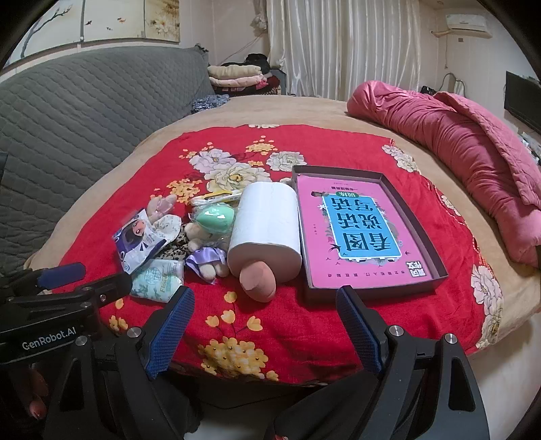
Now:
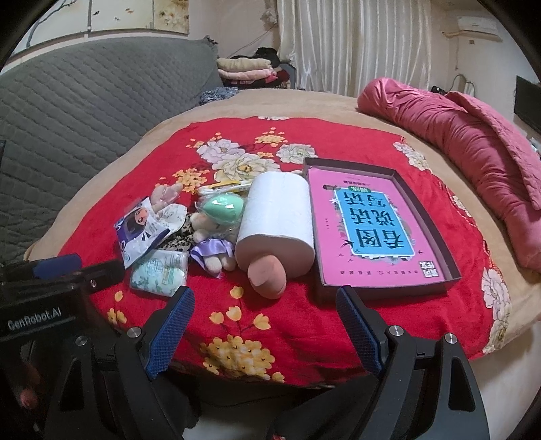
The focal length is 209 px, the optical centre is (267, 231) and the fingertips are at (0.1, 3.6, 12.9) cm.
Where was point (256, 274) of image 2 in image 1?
[247, 280]
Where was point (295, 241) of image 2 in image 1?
[283, 248]
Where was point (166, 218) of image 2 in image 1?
[162, 228]
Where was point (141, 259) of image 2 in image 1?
[140, 268]
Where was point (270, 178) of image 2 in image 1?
[259, 188]
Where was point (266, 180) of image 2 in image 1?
[255, 190]
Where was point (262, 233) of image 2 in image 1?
[252, 241]
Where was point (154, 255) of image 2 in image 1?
[152, 264]
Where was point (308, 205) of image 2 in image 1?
[296, 213]
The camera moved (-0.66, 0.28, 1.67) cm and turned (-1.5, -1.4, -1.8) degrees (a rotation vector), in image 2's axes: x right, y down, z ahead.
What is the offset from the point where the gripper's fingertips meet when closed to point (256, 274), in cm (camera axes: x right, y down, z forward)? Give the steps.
In image 1: (247, 280)
Lens distortion: small
Without the rotation = (247, 280) rotated by (1.5, 1.4, 1.8) degrees = (251, 274)
Parallax in x = 251 - 256 = -5 px, too small to triangulate
Depth: about 21.4 cm
Right of the camera = (x - centre x) * depth / focal length = (256 - 267) * 21.4 / 209 = -1.1 cm
Down from the camera = (y - centre y) * depth / focal length = (274 - 231) * 21.4 / 209 = 4.4 cm
Offset = (right, down, depth) - fingertips = (-1.1, 4.4, 21.4) - (0.1, 3.6, 12.9) = (-1.2, 0.8, 8.5) cm
Between the fingers? no
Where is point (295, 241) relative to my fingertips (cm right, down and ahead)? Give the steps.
In image 1: (283, 248)
Lens distortion: small
Without the rotation = (283, 248) rotated by (1.5, 1.4, 1.8) degrees = (288, 243)
Parallax in x = 288 - 295 = -7 px, too small to triangulate
Depth: about 21.1 cm
Right of the camera = (x - centre x) * depth / focal length = (295 - 267) * 21.1 / 209 = 2.8 cm
Down from the camera = (y - centre y) * depth / focal length = (241 - 231) * 21.1 / 209 = 1.0 cm
Offset = (right, down, depth) - fingertips = (2.8, 1.0, 21.1) - (0.1, 3.6, 12.9) = (2.7, -2.6, 8.2) cm
Between the fingers? no
